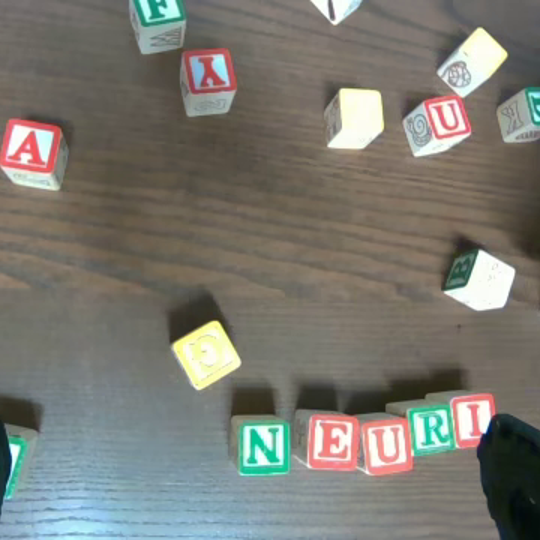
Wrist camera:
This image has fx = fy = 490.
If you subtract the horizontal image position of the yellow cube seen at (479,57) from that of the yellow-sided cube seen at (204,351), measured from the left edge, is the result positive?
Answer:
no
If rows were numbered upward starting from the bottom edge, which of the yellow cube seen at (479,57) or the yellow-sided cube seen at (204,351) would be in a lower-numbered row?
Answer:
the yellow-sided cube
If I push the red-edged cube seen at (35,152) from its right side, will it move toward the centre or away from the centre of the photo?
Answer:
away from the centre
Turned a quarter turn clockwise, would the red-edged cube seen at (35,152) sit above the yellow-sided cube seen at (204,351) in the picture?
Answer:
yes
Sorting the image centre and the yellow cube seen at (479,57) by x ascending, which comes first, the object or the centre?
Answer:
the centre
